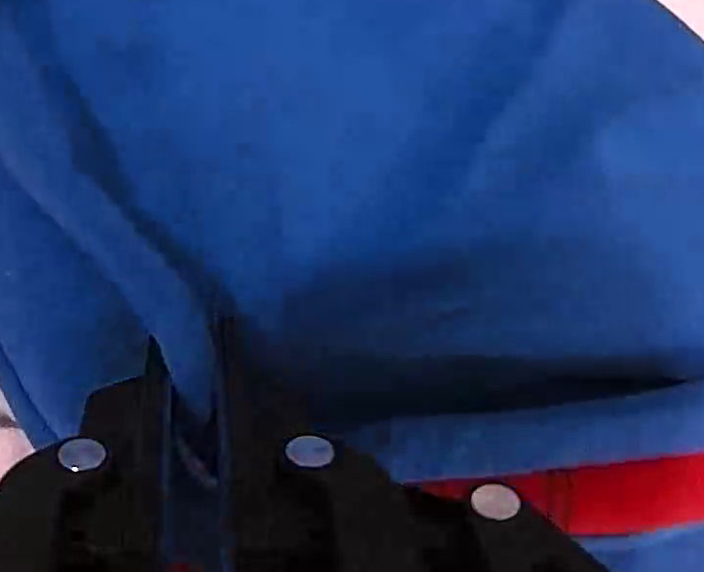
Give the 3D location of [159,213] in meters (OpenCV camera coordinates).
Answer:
(-0.041, -0.015, 0.123)

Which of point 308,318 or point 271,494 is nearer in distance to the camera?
point 271,494

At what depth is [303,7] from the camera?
13.0 cm

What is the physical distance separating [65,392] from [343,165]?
7.5 cm

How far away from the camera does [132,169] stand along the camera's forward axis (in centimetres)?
12.3

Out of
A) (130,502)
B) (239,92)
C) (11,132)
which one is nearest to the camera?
(130,502)

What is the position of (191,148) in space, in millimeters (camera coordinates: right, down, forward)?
(-35, -30, 126)

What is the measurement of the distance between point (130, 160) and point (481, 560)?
0.347 ft

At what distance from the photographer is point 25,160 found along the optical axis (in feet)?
0.352

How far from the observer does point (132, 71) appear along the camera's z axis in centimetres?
12.5

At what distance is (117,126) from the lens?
0.123 metres

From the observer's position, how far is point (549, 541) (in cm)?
6.9

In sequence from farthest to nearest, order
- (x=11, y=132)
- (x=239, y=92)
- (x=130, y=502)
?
1. (x=239, y=92)
2. (x=11, y=132)
3. (x=130, y=502)

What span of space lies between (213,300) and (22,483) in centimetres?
6.3

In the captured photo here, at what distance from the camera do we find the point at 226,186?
0.413ft

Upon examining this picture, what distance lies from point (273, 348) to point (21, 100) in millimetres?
76

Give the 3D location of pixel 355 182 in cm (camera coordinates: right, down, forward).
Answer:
(0.1, -2.2, 12.8)

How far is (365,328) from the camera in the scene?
12.8 centimetres

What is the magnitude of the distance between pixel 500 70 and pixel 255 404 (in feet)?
0.308

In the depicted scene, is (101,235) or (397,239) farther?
(397,239)

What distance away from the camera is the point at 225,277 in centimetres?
12.3

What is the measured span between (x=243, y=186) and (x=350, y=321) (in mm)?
37

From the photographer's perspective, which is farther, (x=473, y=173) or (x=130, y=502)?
(x=473, y=173)
